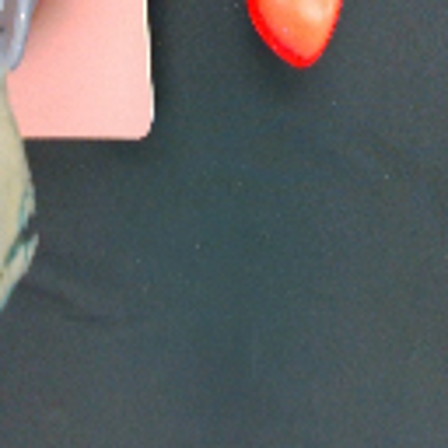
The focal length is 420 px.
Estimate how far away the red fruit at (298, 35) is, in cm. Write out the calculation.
Real size: about 4.0 cm
Edges: (260, 35), (330, 35)
Size in pixels = 330 - 260 = 70 px
Depth = focal length * real size / size in pixels = 420 * 4.0 / 70 = 24.0 cm
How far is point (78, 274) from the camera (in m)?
0.341
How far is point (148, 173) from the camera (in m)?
0.317
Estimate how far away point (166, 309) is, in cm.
35.2
